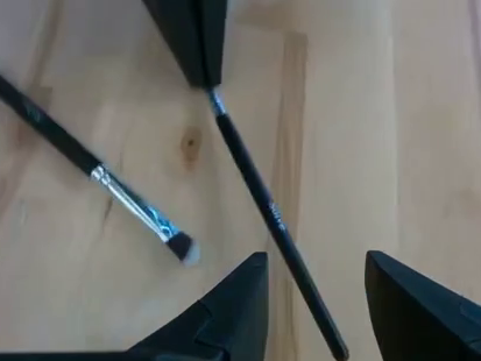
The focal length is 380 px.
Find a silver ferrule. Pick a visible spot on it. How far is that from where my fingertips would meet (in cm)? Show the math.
Where the fingertips would meet: at (324, 270), depth ≈ 10.9 cm
Silver ferrule: at (135, 204), depth ≈ 15.0 cm
Forward = object depth − fingertip depth = 15.0 − 10.9 = 4.1 cm
Right of the fingertips ≈ -7.1 cm
Down from the fingertips ≈ -1.9 cm
Straight-line distance = √(forward² + right² + down²) = √(4.1² + (-7.1)² + (-1.9)²) = 8.4 cm
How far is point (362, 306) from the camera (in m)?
0.15
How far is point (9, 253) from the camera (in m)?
0.14
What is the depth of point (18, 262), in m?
0.14
